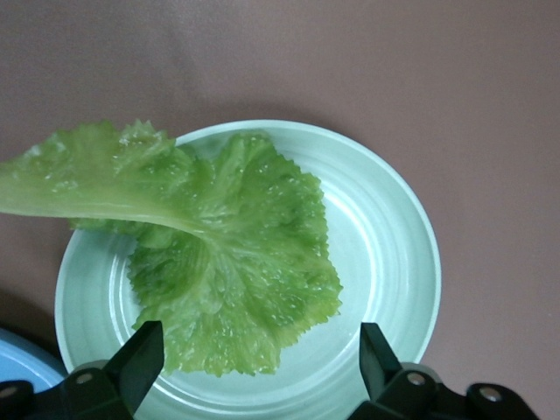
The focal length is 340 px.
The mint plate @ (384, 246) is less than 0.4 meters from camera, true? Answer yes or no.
yes
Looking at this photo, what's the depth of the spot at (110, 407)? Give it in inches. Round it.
3 inches, roughly.
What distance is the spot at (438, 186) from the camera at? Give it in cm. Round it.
Somewhere near 21 centimeters.
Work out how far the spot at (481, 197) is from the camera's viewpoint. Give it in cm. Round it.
It's about 21 centimeters away.
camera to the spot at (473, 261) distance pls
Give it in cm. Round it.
About 23 centimeters.
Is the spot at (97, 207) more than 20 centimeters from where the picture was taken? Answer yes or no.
no
